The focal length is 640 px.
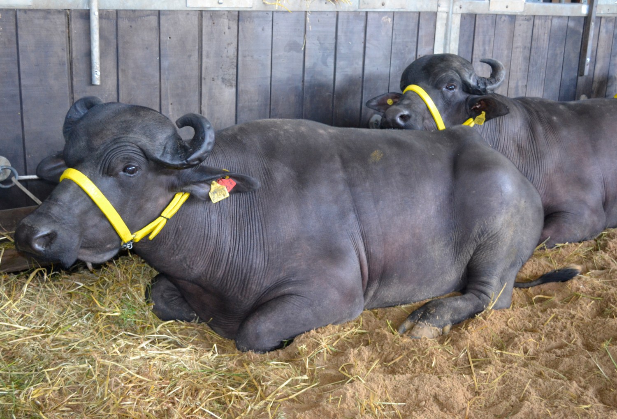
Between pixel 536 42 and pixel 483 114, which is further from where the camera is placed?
pixel 536 42

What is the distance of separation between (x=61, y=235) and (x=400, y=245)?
88.9 inches

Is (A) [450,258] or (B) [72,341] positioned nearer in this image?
(B) [72,341]

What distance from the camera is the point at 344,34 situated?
250 inches

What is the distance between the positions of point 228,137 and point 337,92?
248cm

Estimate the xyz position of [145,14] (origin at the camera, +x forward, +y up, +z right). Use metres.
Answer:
(5.22, 1.60, -1.33)

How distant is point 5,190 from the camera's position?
4.94 metres

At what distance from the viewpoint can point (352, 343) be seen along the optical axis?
4.04 m

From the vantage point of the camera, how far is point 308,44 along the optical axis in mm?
6168

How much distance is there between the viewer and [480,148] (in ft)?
15.9

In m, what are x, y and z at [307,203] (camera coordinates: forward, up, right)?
(4.19, 0.04, 0.00)

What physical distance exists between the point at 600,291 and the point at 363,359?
203 cm

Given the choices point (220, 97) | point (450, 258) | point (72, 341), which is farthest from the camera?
point (220, 97)

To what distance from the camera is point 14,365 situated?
357cm

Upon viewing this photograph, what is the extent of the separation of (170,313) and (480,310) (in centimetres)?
215

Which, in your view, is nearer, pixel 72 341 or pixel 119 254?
pixel 72 341

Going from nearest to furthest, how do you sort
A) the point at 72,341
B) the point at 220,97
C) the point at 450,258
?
the point at 72,341 < the point at 450,258 < the point at 220,97

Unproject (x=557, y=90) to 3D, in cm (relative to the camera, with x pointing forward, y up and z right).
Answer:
(824, 154, 322)

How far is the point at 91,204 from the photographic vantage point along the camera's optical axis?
3482mm

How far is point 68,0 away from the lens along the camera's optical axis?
4836 millimetres

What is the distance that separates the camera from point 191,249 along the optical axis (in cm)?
400

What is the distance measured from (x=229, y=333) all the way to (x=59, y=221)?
1.39m

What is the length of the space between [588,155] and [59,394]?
16.5 ft
